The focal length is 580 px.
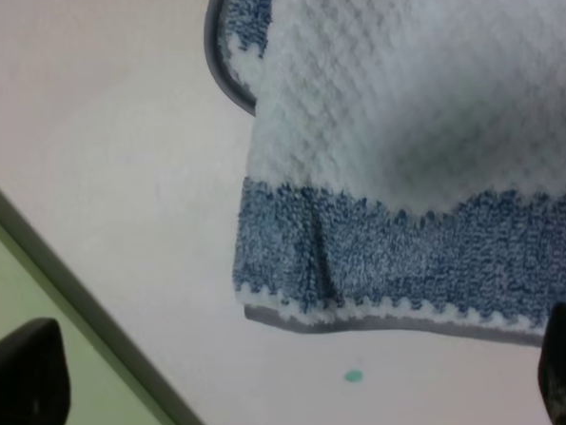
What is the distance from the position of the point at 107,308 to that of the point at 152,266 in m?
0.039

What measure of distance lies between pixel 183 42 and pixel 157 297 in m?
0.127

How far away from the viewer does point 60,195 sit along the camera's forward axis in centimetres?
30.0

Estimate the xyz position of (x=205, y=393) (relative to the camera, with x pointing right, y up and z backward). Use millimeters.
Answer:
(-40, -93, -299)

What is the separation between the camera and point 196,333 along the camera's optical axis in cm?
29.3

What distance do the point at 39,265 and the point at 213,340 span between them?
0.353ft

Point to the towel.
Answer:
(380, 321)

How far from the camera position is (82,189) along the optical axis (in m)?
0.295

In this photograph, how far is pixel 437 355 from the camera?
0.835ft

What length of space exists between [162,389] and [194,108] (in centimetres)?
15.1

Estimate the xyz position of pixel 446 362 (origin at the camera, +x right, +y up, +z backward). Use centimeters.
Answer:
(7.1, -6.5, -25.4)

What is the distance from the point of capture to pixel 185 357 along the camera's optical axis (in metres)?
0.299

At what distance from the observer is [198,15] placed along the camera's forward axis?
0.254m

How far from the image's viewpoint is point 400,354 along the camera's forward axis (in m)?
0.259

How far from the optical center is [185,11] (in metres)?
0.256
